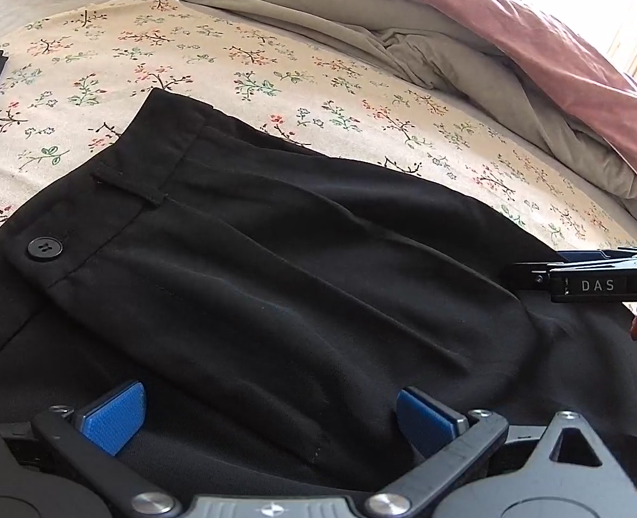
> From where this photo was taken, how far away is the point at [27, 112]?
8.5 in.
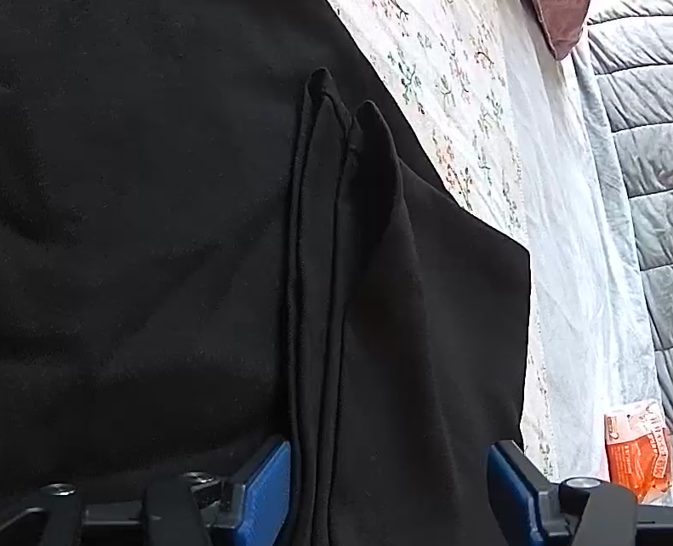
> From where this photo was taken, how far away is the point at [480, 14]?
19.3 in.
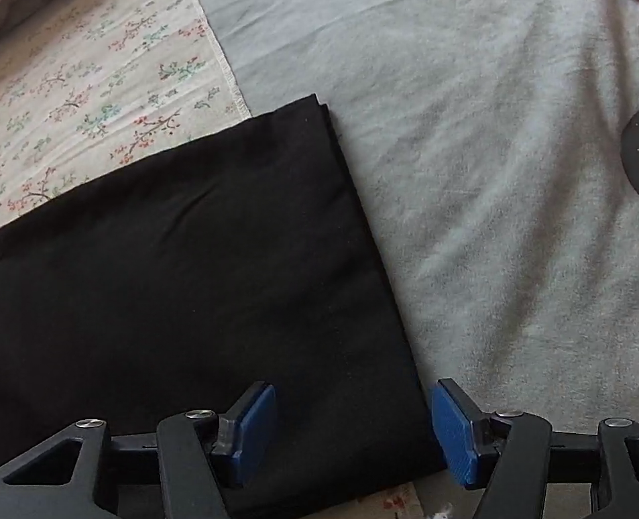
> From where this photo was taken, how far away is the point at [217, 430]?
3.9 in.
